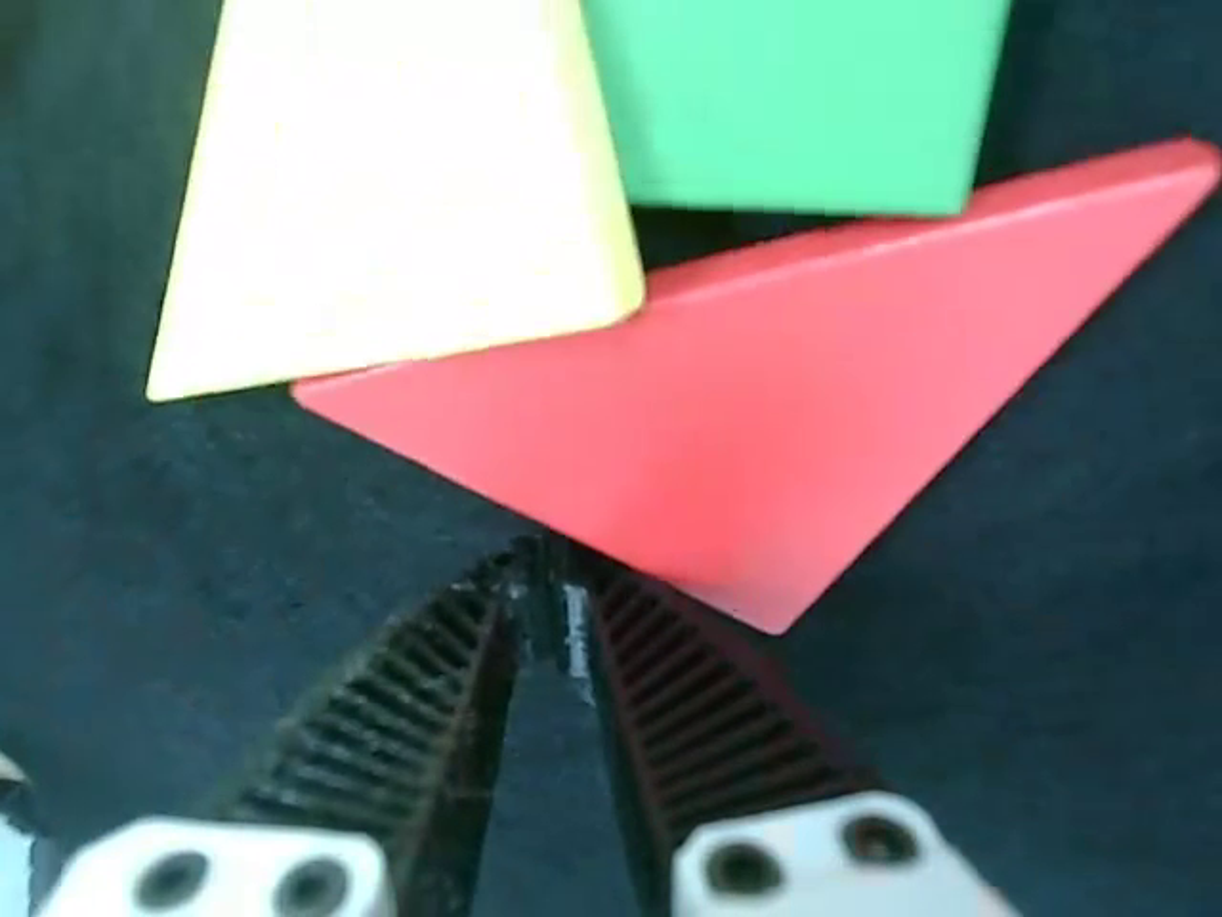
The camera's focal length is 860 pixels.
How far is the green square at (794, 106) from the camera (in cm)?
8.0
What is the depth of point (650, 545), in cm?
11.4
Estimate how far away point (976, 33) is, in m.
0.08
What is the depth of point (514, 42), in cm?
8.1
